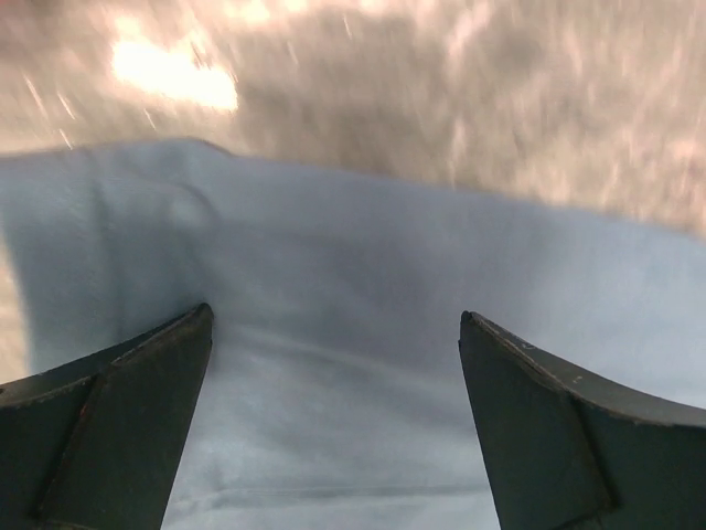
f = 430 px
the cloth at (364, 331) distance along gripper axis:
0.006 m
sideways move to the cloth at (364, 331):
right by 0.011 m
